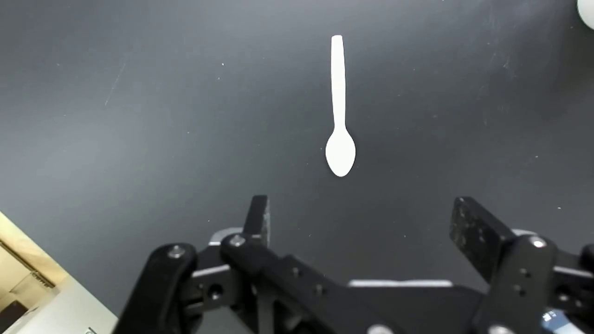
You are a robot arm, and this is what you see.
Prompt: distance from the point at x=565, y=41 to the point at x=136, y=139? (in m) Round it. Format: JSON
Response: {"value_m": 0.45}

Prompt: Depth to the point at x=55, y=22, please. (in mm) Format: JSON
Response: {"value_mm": 350}

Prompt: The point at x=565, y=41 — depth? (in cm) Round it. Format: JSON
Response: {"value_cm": 32}

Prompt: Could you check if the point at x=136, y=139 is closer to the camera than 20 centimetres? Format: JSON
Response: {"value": false}

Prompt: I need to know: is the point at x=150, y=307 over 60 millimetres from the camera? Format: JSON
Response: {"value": true}

